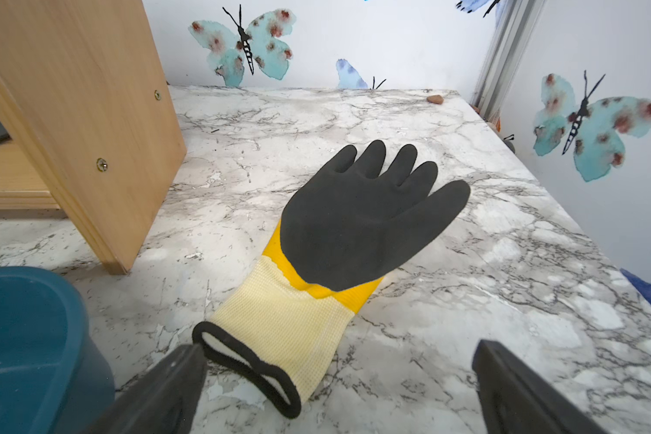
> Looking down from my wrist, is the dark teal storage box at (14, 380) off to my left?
yes
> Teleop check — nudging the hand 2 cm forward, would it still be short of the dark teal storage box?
yes
